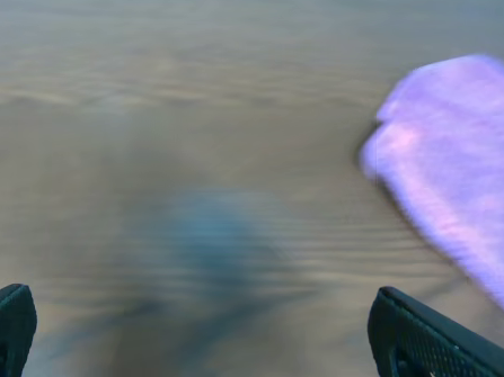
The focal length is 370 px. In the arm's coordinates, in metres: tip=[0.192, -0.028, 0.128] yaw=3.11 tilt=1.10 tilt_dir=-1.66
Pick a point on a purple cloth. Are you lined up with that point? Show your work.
Purple cloth: at (460, 151)
Going straight down, the gripper lands: below the image
Error right in the image: about 0.265 m
Error up in the image: about 0.196 m
Image right, in the arm's axes = (cos(yaw), sin(yaw)) = (cos(3.11), sin(3.11)) = (-1.000, 0.032)
Image up, in the arm's axes = (-sin(yaw), cos(yaw)) = (-0.032, -1.000)
Move = error right * image right + error up * image up = 0.265 * (-1.000, 0.032) + 0.196 * (-0.032, -1.000) = (-0.271, -0.188) m
Target = tip + move = (0.192, -0.028) + (-0.271, -0.188) = (-0.079, -0.216) m
Length of the move = sqrt((-0.271)^2 + (-0.188)^2) = 0.330 m
Lined up (within 0.02 m)? 0.330 >= 0.02, so no
